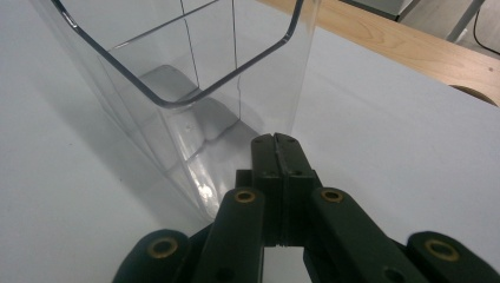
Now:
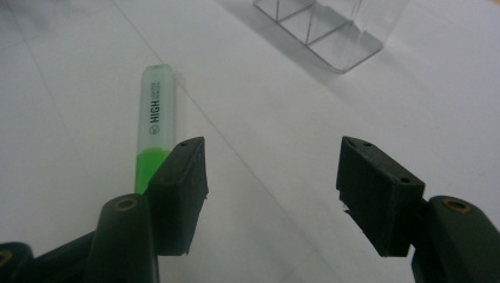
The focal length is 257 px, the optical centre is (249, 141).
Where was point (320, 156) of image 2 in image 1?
out of view
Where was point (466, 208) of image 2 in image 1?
on the gripper
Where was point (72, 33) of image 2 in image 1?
out of view
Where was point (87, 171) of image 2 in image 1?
out of view
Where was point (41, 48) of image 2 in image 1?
out of view
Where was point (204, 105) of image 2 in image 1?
out of view
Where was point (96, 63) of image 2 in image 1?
out of view
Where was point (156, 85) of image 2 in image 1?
out of view
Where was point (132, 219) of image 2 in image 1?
on the gripper
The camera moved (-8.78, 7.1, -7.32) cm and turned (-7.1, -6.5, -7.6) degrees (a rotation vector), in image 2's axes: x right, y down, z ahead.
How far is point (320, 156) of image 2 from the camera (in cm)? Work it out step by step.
In image 1: out of view, so can't triangulate
Depth by eye ≈ 17.8 cm
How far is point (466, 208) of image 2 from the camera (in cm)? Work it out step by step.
In image 1: it moves with the camera, so can't triangulate
Depth by eye ≈ 6.4 cm
